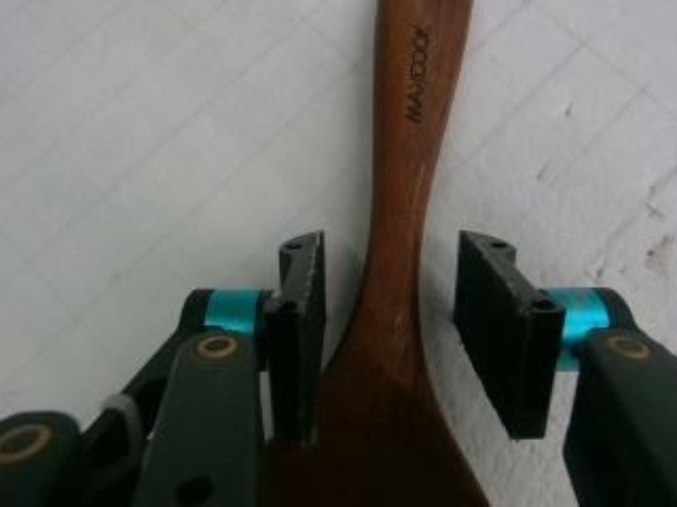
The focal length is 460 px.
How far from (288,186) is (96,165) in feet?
0.16

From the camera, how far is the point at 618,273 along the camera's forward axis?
10.9 centimetres

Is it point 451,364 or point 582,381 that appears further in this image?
point 451,364

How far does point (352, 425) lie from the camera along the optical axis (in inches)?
3.26

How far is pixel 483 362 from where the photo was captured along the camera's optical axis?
83 mm

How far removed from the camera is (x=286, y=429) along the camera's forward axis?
0.230 feet

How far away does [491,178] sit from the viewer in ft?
0.37

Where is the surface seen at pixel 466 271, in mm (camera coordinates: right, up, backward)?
(25, -3, -88)

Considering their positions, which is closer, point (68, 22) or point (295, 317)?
point (295, 317)

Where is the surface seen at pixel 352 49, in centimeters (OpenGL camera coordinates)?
(0.4, 5.4, -12.2)

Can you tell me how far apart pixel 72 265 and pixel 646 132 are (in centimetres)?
14.8

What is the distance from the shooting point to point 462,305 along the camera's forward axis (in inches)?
3.55

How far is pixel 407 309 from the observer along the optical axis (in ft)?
0.28

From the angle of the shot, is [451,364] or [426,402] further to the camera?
[451,364]

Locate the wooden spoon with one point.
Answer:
[394, 286]

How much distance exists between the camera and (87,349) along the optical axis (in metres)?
0.11

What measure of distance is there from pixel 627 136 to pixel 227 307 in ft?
0.35

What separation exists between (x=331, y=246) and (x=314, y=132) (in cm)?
3.0
